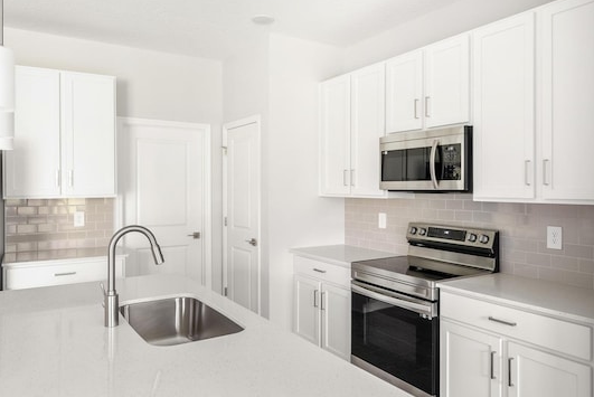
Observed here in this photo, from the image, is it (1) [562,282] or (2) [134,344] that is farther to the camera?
(1) [562,282]

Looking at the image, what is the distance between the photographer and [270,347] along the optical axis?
5.19ft

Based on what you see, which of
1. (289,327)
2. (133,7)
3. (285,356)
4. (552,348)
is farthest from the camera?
(289,327)

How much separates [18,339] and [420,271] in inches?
85.1

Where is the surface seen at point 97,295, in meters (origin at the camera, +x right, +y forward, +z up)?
(-0.94, 2.24, -0.46)

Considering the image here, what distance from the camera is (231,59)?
178 inches

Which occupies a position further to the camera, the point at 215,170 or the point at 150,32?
the point at 215,170

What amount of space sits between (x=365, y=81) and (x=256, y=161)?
1.17m

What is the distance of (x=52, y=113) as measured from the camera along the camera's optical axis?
359 centimetres

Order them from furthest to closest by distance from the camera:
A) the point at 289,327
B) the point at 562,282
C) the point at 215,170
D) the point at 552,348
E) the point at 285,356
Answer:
the point at 215,170 → the point at 289,327 → the point at 562,282 → the point at 552,348 → the point at 285,356

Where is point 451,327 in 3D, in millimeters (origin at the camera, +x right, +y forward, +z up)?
(827, 2519, -689)

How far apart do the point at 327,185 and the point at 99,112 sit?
1.94m

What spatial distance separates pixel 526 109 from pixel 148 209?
129 inches

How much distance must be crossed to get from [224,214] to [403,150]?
215 cm

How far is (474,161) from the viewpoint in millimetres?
2734

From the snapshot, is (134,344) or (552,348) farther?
(552,348)

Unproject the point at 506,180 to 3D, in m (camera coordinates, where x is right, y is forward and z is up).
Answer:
(1.14, 2.56, 0.10)

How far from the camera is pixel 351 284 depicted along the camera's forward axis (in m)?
3.26

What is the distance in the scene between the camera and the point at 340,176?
3822mm

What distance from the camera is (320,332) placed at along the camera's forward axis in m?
3.62

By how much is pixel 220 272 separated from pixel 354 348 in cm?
190

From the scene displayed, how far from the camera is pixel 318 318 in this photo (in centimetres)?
364

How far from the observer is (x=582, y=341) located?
197 centimetres
